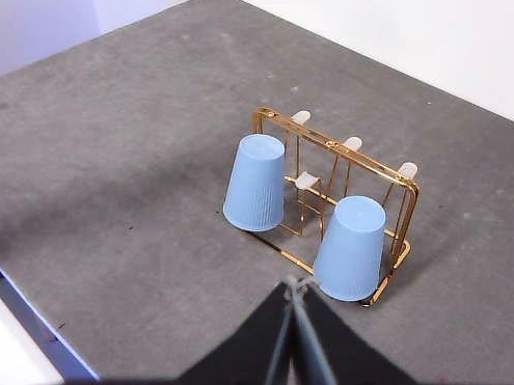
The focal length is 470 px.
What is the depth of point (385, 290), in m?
0.609
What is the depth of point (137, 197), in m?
0.688
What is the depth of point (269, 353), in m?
0.088
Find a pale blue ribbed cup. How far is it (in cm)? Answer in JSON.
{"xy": [253, 200], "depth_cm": 55.2}
